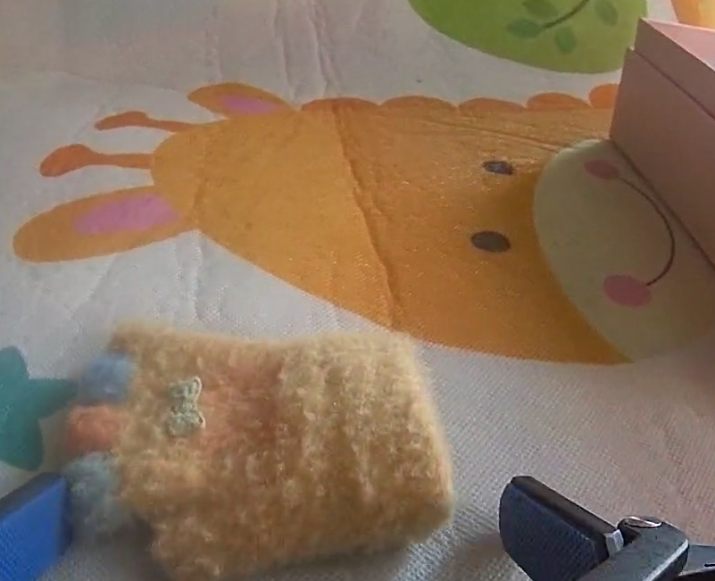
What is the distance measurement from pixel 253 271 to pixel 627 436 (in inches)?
5.03

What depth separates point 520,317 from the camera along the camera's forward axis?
0.707 feet

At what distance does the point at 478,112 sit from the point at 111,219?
0.202 m

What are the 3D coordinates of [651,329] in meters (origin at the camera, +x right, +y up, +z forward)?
(0.102, -0.013, 0.215)

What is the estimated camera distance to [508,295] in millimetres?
224

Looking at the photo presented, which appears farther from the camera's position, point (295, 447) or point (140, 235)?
point (140, 235)

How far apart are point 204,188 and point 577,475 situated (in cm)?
17.2

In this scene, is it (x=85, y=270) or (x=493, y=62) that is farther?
(x=493, y=62)

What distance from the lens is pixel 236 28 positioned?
14.97 inches

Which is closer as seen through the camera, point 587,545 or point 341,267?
point 587,545

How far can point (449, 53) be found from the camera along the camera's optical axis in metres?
0.379

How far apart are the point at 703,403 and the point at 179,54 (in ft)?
1.102

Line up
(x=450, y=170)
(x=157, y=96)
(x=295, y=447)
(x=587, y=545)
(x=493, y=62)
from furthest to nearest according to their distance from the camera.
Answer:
(x=493, y=62) → (x=157, y=96) → (x=450, y=170) → (x=295, y=447) → (x=587, y=545)

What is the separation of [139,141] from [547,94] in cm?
22.8

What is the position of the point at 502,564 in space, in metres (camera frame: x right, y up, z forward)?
(0.036, -0.064, 0.146)

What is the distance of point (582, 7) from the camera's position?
1.270 feet

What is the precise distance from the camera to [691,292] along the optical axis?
0.761ft

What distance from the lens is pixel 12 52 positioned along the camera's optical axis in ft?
1.234

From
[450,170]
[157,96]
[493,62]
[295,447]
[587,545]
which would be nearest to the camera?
[587,545]

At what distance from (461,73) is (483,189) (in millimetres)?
125

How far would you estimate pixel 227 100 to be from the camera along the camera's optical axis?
0.338 meters

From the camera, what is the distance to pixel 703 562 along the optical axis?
0.086 m

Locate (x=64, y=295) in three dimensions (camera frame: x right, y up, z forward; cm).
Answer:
(-9.3, -0.1, 19.8)
